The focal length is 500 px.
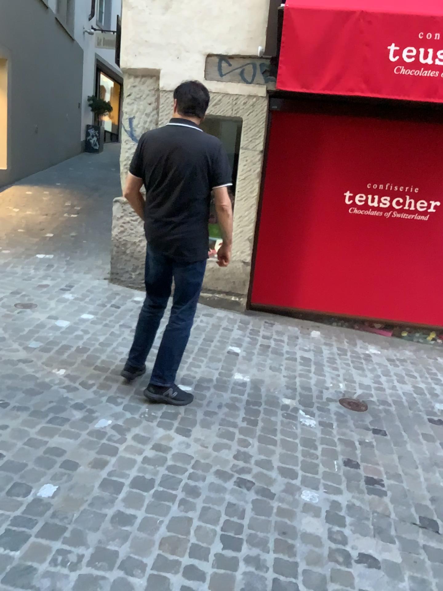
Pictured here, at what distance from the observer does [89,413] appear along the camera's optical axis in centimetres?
256

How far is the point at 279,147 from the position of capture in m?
4.54

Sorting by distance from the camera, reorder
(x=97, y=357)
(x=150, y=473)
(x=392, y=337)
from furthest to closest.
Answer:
(x=392, y=337) → (x=97, y=357) → (x=150, y=473)

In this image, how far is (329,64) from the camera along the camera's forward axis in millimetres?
3457

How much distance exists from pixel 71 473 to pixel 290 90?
2.86 m

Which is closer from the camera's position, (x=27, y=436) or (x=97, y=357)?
(x=27, y=436)

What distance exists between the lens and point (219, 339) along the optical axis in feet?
12.8

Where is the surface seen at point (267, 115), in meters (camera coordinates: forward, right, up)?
(4.38, 0.42, 1.53)

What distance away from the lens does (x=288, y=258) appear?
473 cm

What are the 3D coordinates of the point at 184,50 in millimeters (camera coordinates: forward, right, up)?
(4250, -310, 2044)

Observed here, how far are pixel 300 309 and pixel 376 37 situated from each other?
2.41m

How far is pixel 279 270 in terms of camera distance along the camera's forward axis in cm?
477

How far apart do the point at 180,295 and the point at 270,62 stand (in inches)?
97.2

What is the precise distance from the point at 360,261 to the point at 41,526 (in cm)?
368

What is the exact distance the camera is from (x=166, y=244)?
2631 mm

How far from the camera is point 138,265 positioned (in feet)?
15.6

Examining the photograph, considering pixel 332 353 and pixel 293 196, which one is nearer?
pixel 332 353

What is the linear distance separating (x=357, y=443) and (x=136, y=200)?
1.80m

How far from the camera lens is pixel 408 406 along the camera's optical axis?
3.29 meters

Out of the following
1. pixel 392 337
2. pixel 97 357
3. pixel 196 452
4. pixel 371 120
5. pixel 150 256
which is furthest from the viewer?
pixel 392 337

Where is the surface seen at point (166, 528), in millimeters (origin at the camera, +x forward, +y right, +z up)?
(1813, -200, -877)

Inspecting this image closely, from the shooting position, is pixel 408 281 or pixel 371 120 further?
pixel 408 281

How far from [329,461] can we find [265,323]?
2.08 metres
